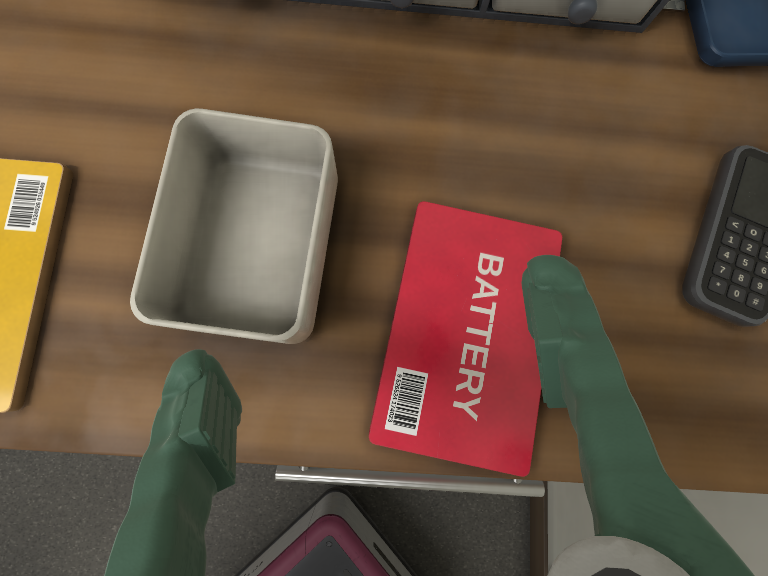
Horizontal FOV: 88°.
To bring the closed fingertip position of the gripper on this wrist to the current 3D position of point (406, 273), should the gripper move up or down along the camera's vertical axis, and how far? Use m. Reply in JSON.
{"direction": "up", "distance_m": 0.026}

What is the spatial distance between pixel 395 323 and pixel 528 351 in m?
0.076

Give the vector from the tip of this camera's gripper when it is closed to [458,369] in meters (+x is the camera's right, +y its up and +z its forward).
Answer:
(0.045, -0.028, 0.084)

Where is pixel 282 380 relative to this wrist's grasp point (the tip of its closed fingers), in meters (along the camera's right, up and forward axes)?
(-0.053, -0.034, 0.087)

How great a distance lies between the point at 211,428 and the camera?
10.5cm

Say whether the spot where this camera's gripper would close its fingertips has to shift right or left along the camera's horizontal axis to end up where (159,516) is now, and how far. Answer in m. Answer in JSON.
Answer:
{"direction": "left", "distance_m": 0.041}

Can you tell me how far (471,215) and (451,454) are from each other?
0.441 feet

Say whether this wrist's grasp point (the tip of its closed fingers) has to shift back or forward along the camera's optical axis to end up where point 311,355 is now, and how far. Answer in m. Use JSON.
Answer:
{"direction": "forward", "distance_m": 0.090}

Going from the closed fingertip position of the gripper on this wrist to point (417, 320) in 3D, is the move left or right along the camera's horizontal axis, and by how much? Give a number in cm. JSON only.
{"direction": "right", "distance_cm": 2.3}

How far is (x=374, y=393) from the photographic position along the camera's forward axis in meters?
0.223

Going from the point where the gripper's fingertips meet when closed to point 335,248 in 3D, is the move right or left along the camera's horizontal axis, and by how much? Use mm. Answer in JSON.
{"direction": "left", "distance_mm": 25}

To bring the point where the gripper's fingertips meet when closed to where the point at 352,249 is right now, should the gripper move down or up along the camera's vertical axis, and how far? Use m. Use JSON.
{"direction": "up", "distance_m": 0.040}

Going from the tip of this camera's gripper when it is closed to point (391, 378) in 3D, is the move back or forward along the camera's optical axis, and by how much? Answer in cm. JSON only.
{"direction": "forward", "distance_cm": 8.2}

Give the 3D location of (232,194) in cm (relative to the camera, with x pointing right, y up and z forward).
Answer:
(-9.0, 5.6, 23.6)

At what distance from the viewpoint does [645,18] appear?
260mm

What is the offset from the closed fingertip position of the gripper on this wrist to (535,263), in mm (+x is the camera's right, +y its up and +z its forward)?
(48, 24, -18)

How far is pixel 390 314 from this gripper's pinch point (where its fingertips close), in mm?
96

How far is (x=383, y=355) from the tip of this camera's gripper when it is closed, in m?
0.094

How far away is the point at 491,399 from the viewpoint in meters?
0.217

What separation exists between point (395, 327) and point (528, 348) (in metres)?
0.075
